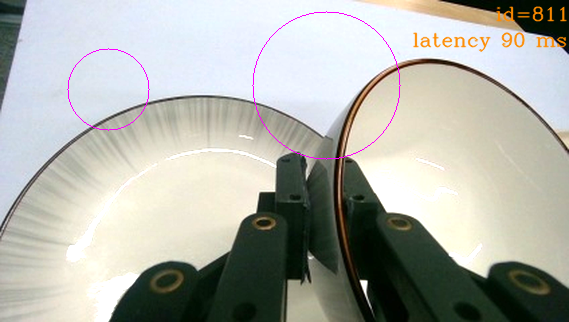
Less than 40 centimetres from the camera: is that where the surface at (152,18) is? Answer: yes
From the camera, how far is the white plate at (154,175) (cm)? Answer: 17.0
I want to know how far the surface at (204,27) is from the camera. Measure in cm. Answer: 26.3
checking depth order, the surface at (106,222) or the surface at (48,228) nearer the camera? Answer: surface at (48,228)
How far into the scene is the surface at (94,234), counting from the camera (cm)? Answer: 14.6
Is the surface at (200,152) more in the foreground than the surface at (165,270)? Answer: no
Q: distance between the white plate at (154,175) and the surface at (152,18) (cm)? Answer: 15.8
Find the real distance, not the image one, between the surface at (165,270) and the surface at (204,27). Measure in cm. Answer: 25.5
